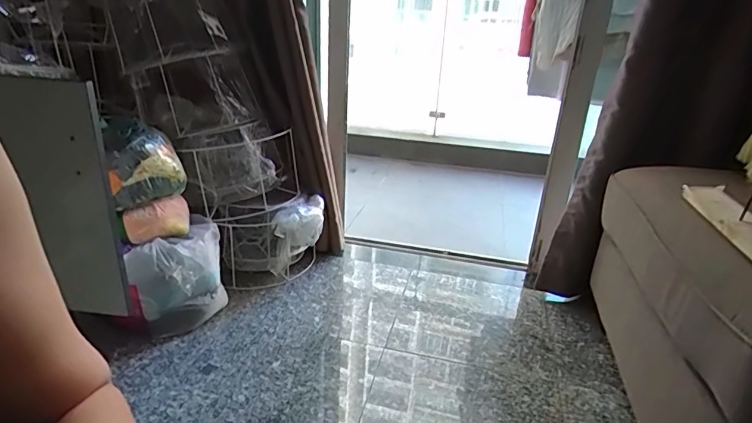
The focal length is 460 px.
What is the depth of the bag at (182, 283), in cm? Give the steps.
Opposite edges: (130, 295), (219, 253)
Actual span ≈ 23.5 cm
Apparent span = √((219 − 130)² + (295 − 253)²) = 98 px
Depth = focal length × actual span / apparent span = 460 × 23.5 / 98 = 110.3 cm
